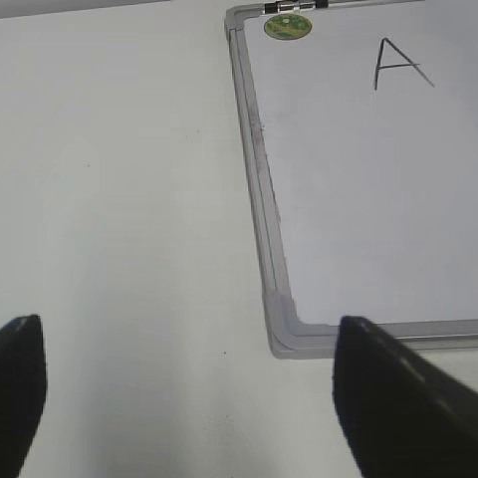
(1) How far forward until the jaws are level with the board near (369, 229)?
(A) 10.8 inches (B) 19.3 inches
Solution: (A)
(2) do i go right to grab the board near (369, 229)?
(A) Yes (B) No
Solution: (A)
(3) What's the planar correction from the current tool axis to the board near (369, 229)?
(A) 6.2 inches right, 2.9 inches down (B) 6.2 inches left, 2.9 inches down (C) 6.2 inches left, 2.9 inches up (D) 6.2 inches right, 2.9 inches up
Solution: (A)
